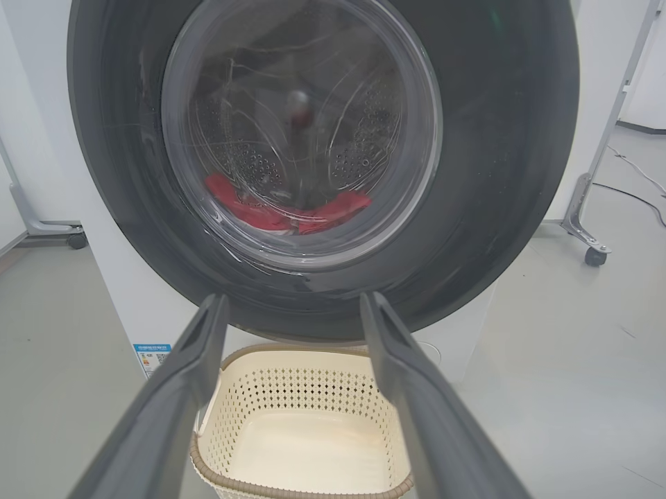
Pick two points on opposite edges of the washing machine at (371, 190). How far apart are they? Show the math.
Physical size ≈ 50.3 cm
Opposite edges: (75, 190), (555, 190)
Size in pixels = 555 - 75 = 480 px
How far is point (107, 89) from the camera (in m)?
0.336
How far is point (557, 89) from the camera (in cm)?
26.2
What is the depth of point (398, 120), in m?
0.376
